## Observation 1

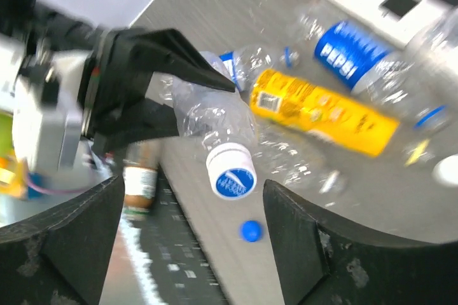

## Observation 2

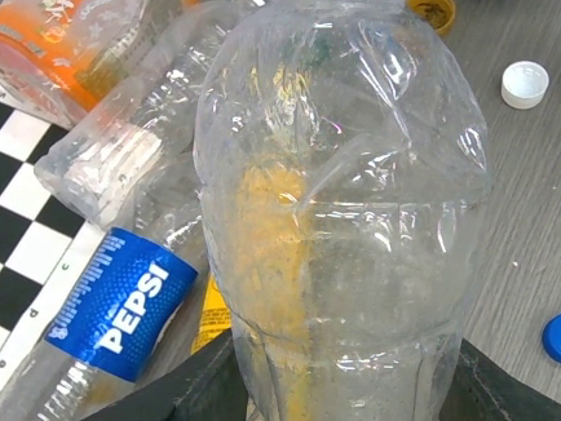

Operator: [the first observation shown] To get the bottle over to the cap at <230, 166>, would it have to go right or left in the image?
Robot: Left
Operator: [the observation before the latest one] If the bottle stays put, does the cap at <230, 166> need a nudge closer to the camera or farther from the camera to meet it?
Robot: Farther
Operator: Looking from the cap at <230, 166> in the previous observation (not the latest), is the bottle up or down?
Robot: Up
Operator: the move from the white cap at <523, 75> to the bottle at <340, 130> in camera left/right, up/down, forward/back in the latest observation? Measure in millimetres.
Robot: Left 121 millimetres; down 114 millimetres; back 295 millimetres
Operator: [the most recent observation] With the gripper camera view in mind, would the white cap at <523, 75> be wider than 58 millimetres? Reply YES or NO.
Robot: NO
